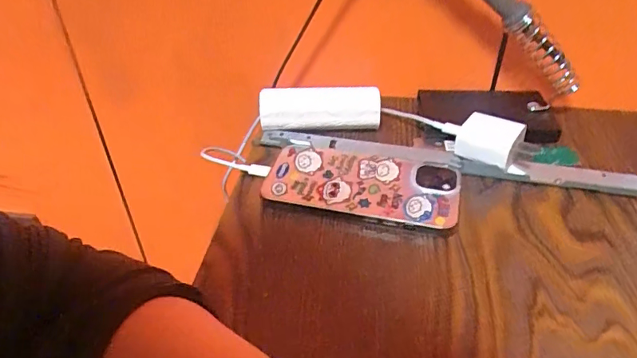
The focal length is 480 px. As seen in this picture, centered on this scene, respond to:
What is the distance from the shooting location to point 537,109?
0.411 metres

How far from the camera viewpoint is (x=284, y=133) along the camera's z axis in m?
0.408

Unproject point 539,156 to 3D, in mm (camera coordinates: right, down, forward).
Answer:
(172, -18, 371)

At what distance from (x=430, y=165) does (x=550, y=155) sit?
0.308 ft

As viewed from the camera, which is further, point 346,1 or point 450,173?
point 346,1

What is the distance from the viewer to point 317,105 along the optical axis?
1.305ft

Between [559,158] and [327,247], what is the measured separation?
7.70 inches

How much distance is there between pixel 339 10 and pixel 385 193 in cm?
16.6

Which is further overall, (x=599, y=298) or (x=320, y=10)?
(x=320, y=10)

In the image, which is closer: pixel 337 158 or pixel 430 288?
pixel 430 288

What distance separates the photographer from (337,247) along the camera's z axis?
33.5cm

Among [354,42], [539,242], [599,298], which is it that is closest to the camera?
[599,298]

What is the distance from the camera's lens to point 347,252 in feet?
1.092

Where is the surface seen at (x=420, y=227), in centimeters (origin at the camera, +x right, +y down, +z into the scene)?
(6.9, 3.3, 32.4)

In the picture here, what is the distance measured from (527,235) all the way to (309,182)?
0.155m

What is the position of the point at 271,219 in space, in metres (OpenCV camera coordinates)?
(-0.034, 0.029, 0.348)

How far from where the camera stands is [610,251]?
311mm

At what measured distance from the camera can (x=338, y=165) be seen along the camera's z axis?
368 mm

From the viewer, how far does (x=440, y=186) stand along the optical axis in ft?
1.148

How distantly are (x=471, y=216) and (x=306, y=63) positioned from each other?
8.38 inches

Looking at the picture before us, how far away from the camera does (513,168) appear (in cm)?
36.4

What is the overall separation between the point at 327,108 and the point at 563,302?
8.79 inches

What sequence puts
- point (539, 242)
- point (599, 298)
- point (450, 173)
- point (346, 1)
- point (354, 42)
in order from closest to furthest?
point (599, 298)
point (539, 242)
point (450, 173)
point (346, 1)
point (354, 42)
